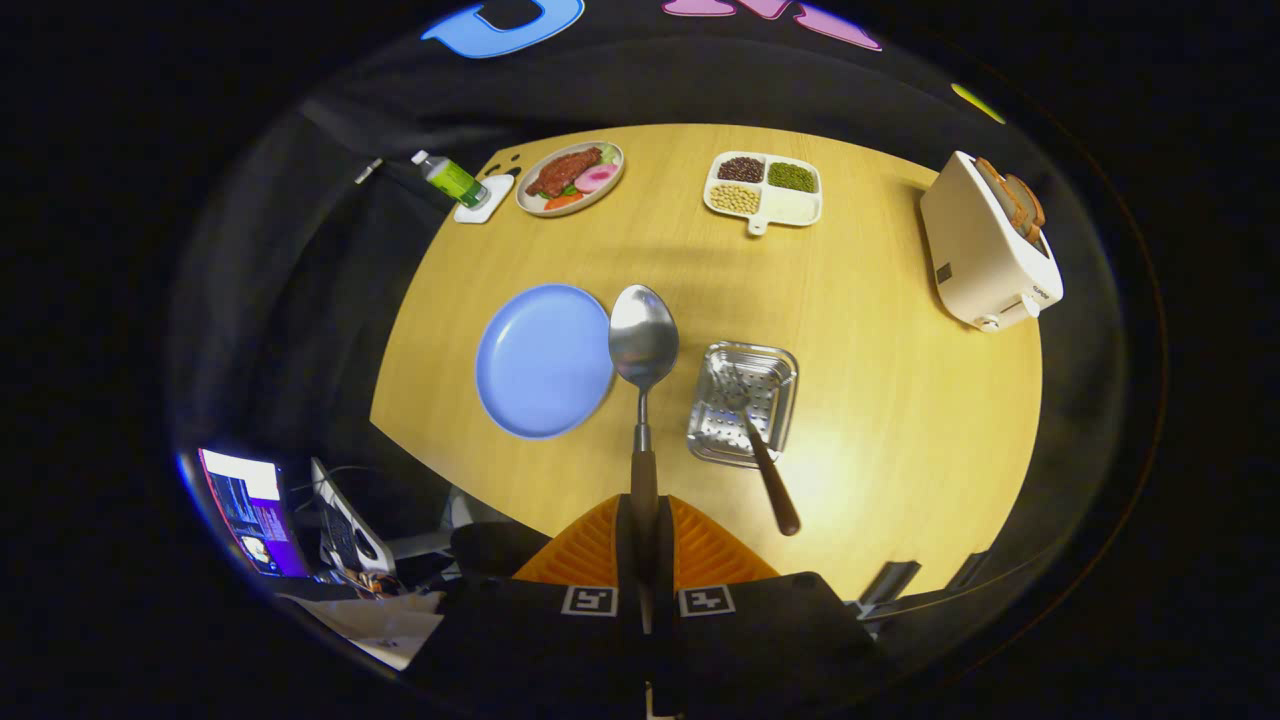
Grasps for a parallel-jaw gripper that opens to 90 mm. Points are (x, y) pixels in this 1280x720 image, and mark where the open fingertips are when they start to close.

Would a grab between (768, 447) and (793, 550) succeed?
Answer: Yes

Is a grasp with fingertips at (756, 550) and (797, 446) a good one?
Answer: Yes

